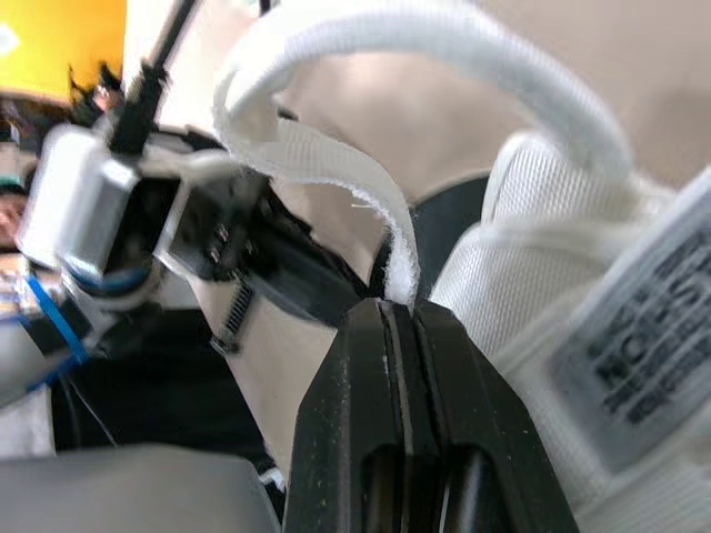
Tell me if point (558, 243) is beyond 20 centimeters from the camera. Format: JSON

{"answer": false}

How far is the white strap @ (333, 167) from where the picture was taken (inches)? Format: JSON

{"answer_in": 3.3}

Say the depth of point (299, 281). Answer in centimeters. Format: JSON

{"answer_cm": 17.2}

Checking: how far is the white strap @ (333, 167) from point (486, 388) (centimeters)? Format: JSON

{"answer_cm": 4.8}

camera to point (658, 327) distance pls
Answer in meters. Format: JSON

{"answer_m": 0.073}

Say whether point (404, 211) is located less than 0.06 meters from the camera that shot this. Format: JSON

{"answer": false}

